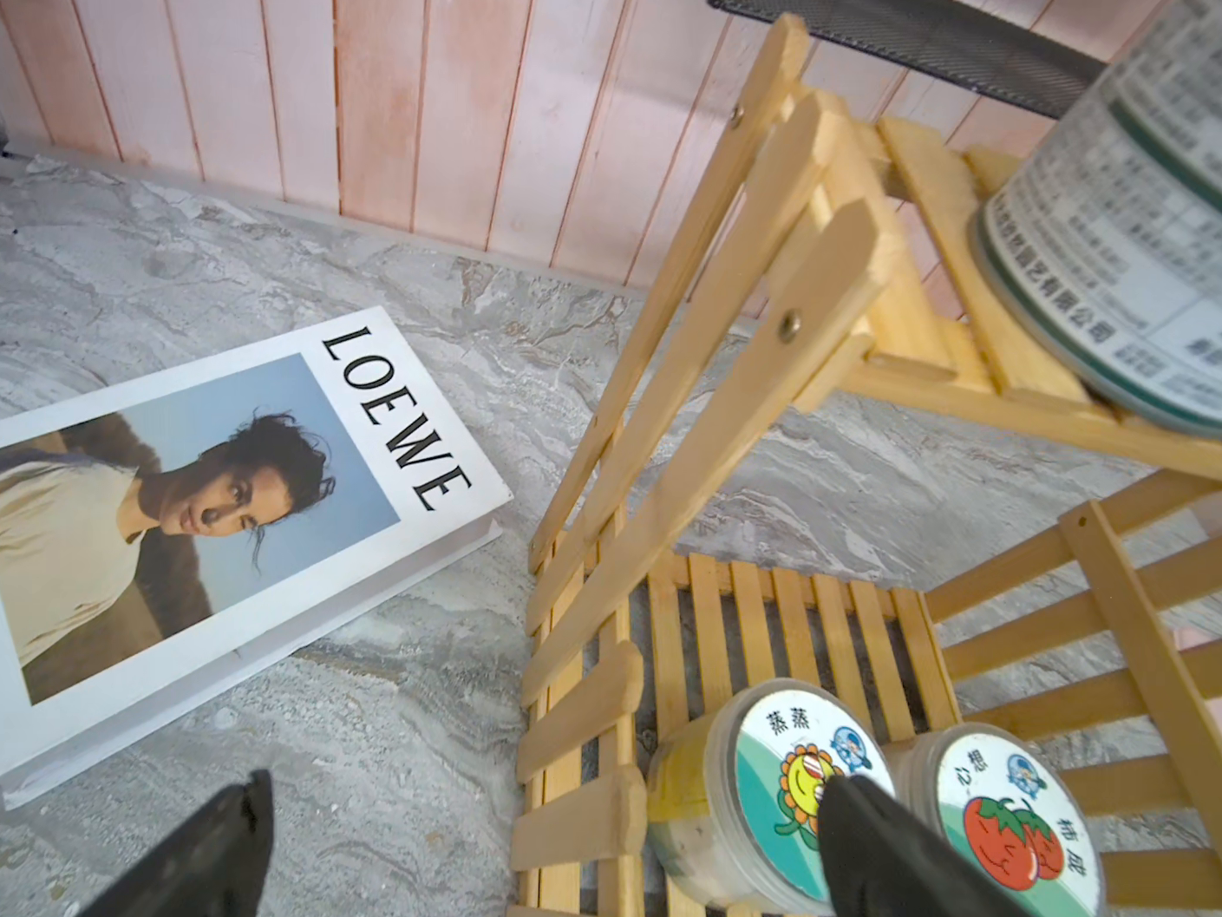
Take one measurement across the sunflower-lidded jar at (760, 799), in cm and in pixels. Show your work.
Real size: about 10.6 cm
Edges: (707, 906), (817, 687)
Apparent size = sqrt((817 - 707)^2 + (906 - 687)^2) = 245 px
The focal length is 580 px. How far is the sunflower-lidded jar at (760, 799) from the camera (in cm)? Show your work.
Depth = focal length * real size / apparent size = 580 * 10.6 / 245 = 25.1 cm
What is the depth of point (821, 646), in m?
0.389
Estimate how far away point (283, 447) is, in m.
0.335
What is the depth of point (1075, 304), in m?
0.117
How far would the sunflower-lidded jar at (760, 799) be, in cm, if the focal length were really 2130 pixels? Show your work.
Depth = focal length * real size / apparent size = 2130 * 10.6 / 245 = 92.2 cm
